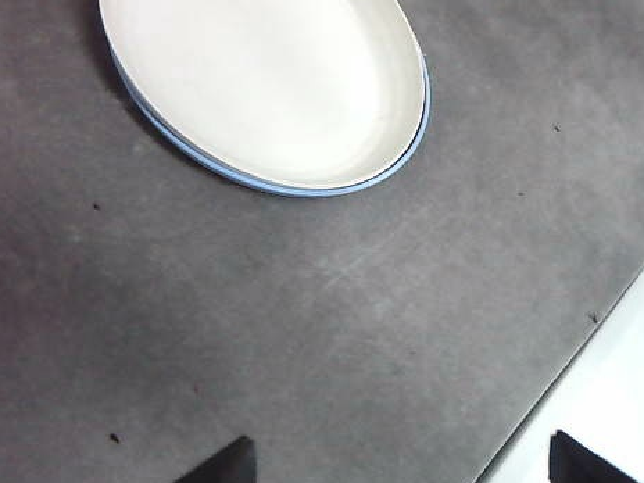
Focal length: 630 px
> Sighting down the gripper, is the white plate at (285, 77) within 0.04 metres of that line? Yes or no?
No
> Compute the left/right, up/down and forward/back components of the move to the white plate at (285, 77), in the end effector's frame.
Left: 0.078 metres, up: 0.064 metres, forward: 0.329 metres
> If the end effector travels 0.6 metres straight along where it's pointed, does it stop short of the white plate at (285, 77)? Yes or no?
No
